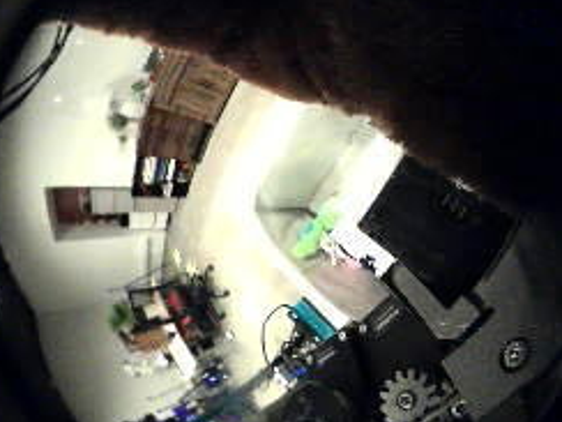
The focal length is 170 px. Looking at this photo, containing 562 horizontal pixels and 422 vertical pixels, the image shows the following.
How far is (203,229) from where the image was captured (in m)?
2.15

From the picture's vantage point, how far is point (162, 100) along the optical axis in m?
1.33

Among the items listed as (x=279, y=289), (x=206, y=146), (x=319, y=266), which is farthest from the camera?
(x=206, y=146)

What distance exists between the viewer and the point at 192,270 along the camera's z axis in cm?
245.7

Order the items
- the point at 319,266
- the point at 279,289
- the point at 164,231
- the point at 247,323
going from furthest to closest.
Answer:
1. the point at 164,231
2. the point at 247,323
3. the point at 279,289
4. the point at 319,266

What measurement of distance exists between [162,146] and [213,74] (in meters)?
0.97

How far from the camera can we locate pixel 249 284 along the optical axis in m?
1.64

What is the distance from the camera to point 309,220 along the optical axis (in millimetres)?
311

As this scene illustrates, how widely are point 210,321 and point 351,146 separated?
279.1 cm

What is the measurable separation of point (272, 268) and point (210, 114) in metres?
1.79

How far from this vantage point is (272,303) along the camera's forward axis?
1.46 meters

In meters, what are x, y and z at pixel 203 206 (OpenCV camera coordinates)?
(-0.982, -0.056, 2.132)

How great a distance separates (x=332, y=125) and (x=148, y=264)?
13.470ft

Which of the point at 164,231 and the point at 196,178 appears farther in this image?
the point at 164,231

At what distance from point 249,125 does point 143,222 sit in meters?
2.49

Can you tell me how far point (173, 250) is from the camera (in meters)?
2.95

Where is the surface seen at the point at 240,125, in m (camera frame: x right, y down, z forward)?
(-0.422, -0.862, 1.648)

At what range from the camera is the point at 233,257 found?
1775 millimetres

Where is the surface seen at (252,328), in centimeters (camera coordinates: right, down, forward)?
(-33.5, 127.8, 168.0)

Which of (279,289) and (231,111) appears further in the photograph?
(231,111)

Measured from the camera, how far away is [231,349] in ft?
6.59

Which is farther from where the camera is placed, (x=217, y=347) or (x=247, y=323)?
(x=217, y=347)

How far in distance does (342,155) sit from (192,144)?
2194mm
